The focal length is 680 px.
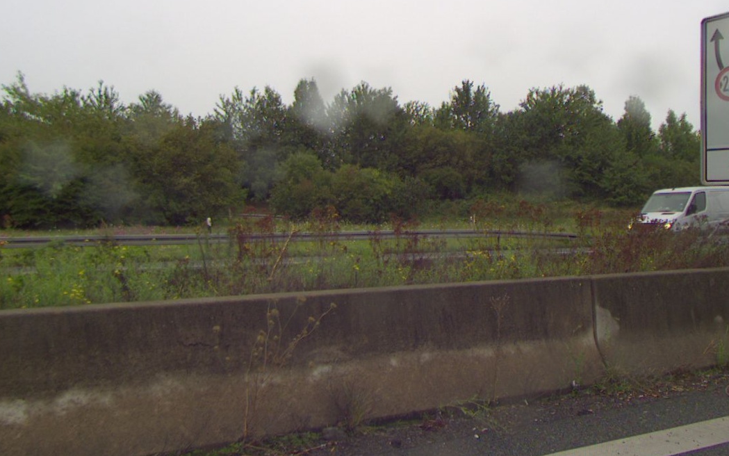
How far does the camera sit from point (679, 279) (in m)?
6.02

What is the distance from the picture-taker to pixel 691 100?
8.62m

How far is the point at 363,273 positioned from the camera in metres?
4.93

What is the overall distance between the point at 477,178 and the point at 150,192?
123 feet

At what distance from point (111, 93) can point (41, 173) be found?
44899 millimetres

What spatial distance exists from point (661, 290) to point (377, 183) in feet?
117

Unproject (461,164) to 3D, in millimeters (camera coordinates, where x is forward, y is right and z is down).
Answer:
(63241, 8873, -5668)

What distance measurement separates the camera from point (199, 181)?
35.7 metres

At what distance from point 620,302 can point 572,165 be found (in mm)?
58053

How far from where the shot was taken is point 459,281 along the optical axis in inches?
193

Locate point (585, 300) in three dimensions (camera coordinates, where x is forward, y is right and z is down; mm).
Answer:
(5423, 1717, 538)

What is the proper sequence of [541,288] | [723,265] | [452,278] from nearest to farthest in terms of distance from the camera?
1. [452,278]
2. [541,288]
3. [723,265]

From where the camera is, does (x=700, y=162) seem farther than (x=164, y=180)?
No

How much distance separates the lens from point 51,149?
102ft

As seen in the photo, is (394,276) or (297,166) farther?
(297,166)

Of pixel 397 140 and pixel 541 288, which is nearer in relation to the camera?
pixel 541 288

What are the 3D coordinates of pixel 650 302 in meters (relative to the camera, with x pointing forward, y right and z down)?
(5.82, 2.39, 0.59)

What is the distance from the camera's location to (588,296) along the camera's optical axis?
17.9 ft

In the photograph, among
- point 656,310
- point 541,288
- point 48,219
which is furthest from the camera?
point 48,219

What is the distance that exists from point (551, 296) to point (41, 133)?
110ft

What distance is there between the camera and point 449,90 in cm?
7316

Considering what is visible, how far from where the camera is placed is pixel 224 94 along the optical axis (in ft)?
215

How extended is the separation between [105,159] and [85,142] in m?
1.20
